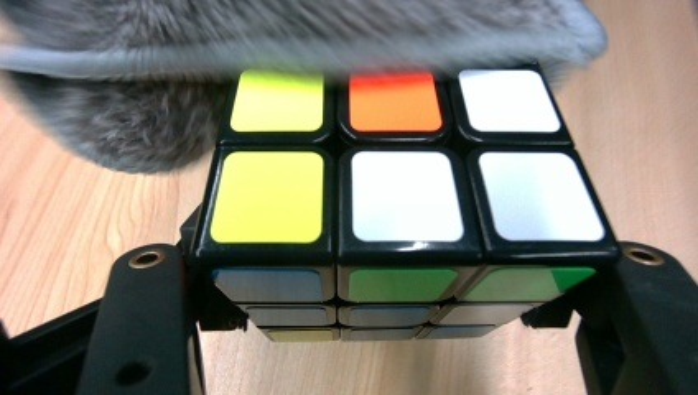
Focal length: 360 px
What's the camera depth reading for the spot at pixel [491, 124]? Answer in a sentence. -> The photo places the spot at pixel [491, 124] at a depth of 2.8 in.
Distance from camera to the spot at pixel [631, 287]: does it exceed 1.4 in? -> yep
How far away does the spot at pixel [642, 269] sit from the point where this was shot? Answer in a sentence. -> The camera sees the spot at pixel [642, 269] at a depth of 2.6 in.
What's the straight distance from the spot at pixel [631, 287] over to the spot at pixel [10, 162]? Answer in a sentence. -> Measured in 3D, the distance from the spot at pixel [631, 287] to the spot at pixel [10, 162] is 11.7 in.
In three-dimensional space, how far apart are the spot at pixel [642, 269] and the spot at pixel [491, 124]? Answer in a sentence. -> The vector from the spot at pixel [642, 269] to the spot at pixel [491, 124] has a length of 1.5 in.
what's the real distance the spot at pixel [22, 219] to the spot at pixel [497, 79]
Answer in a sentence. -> The spot at pixel [497, 79] lies at a distance from the spot at pixel [22, 219] of about 9.7 in.
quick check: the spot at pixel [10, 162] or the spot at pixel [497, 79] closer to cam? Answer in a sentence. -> Looking at the spot at pixel [10, 162] and the spot at pixel [497, 79], the camera sits closer to the spot at pixel [497, 79].
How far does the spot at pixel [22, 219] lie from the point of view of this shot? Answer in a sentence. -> The range from the camera to the spot at pixel [22, 219] is 7.7 in.
